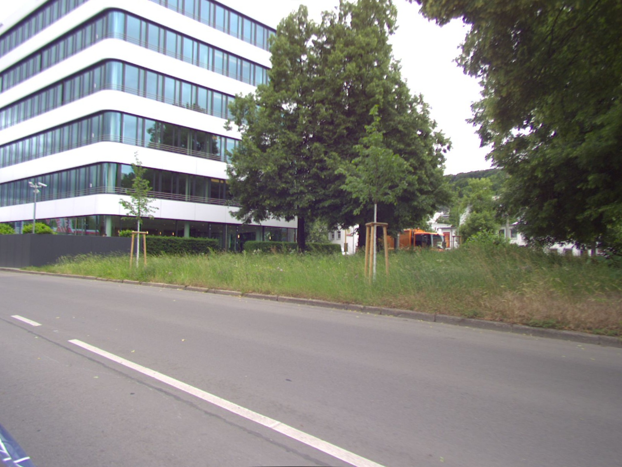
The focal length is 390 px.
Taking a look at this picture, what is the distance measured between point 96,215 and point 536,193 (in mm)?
26069

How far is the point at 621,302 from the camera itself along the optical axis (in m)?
6.20

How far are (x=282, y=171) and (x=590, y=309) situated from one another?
1665 centimetres

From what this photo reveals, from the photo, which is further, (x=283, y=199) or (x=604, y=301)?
(x=283, y=199)

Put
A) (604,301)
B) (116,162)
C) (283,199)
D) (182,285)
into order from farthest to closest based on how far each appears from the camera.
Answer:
1. (116,162)
2. (283,199)
3. (182,285)
4. (604,301)

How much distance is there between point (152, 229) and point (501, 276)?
34175mm

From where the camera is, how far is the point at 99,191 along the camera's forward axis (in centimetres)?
2649

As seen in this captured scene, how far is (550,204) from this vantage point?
528 inches

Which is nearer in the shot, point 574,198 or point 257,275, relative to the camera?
point 257,275

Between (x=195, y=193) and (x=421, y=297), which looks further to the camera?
(x=195, y=193)

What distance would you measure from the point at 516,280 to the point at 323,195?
13.7m

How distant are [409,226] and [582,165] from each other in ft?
52.8

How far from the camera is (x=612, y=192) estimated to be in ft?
39.7

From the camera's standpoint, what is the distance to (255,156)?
20.1 meters

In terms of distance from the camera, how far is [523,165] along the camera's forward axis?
1398 centimetres

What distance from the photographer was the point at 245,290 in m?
10.8

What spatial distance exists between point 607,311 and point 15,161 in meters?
42.8

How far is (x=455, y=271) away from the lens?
8.71 meters

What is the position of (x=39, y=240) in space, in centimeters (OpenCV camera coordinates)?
(-1463, 35, 2043)

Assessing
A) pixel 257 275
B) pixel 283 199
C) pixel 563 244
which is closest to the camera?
pixel 257 275

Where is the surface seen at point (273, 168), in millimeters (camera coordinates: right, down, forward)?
(-1949, -3296, 20133)

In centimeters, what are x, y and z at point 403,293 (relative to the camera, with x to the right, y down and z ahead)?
(201, 126, 851)

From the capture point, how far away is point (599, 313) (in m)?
6.26
